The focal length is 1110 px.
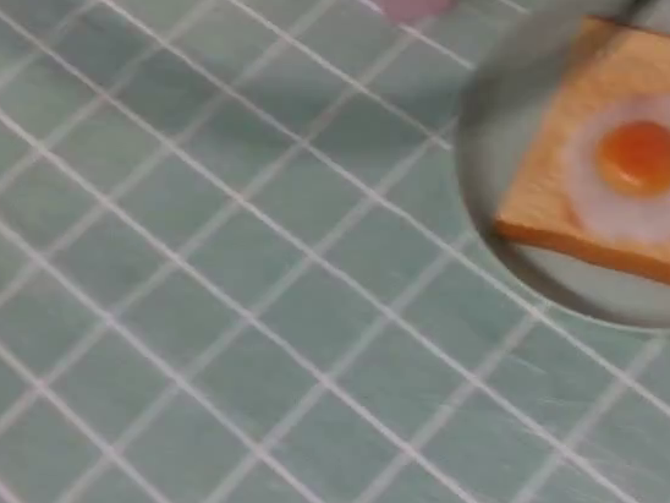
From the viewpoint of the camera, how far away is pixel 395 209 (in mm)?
522

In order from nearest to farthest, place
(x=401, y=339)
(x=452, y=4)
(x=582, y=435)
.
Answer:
(x=582, y=435) → (x=401, y=339) → (x=452, y=4)

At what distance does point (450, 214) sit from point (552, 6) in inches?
4.52

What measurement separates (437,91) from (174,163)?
13.5 cm

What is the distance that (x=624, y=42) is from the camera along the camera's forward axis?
1.691 feet

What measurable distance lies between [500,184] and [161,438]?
190 millimetres

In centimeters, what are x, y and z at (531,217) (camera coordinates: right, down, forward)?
(8.6, -1.5, 48.0)

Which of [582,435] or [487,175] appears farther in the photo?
[487,175]

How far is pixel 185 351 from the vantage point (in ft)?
1.67

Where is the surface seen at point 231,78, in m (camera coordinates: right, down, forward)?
(-0.052, -0.088, 0.585)

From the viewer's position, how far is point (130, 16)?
0.62 meters

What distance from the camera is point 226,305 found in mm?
516

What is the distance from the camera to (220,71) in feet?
1.93

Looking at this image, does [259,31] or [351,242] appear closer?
[351,242]

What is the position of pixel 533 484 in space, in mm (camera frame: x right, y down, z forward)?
(80, 94, 441)

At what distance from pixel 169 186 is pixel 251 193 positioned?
0.140 feet

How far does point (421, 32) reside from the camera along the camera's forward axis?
1.880 ft

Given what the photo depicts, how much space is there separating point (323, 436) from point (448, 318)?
0.07 m

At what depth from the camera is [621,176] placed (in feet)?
1.54

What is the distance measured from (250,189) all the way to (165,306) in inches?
2.80

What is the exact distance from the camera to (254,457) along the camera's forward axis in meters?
0.47

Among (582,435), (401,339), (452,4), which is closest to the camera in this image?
(582,435)

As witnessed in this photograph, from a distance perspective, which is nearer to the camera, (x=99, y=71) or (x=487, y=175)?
(x=487, y=175)
